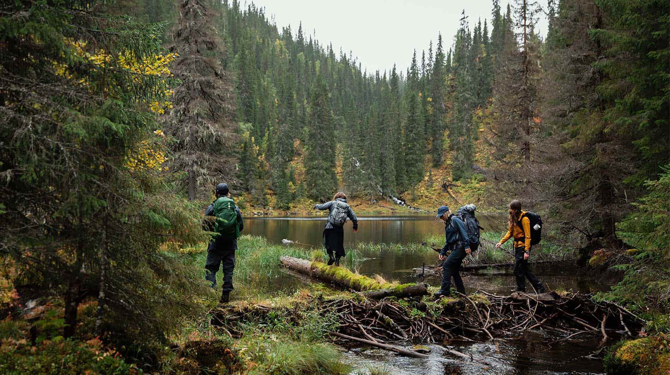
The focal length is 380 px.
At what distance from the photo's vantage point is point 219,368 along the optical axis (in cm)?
388

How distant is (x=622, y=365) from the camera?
182 inches

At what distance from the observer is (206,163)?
17.7 m

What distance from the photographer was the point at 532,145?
1730 cm

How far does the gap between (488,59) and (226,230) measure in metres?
84.5

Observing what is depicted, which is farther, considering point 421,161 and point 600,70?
point 421,161

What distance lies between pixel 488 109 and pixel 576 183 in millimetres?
64066

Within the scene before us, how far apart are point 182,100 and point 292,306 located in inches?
566

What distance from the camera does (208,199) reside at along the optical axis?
19.7 metres

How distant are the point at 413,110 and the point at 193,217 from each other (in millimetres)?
71240

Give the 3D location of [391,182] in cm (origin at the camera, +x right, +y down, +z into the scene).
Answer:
(1032, -93, 6831)

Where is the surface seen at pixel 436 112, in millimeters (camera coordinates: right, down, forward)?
(20491, -15198, 76438)

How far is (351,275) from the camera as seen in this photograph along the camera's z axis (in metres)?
8.63

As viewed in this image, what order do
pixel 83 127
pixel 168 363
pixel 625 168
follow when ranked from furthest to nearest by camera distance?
1. pixel 625 168
2. pixel 168 363
3. pixel 83 127

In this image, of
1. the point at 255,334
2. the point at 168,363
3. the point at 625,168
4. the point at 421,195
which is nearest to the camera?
the point at 168,363

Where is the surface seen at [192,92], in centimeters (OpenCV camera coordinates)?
(-672, -448, 1775)

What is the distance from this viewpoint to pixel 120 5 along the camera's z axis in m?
5.27

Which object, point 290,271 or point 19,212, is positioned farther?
point 290,271

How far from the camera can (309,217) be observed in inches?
2071

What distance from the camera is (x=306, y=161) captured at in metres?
68.7

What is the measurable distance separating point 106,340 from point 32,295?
87 centimetres

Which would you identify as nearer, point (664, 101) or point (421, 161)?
point (664, 101)

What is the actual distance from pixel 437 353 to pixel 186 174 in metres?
4.37
